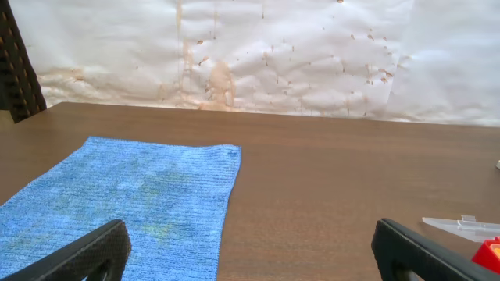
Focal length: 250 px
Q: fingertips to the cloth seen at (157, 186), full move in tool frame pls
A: 14.4 cm left; 15.2 cm down; 22.5 cm forward.
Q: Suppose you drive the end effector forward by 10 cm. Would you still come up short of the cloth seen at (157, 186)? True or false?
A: True
